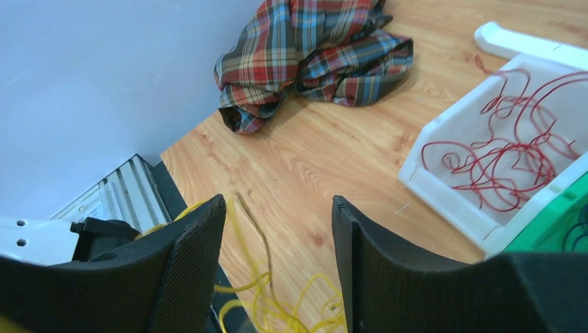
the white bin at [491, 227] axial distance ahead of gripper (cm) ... 4.6
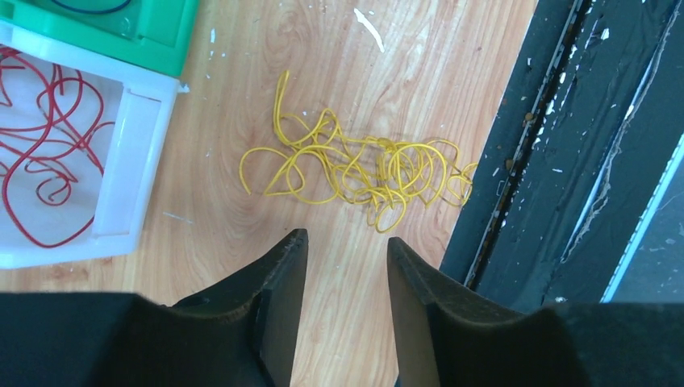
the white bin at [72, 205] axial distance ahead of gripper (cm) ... 6.3
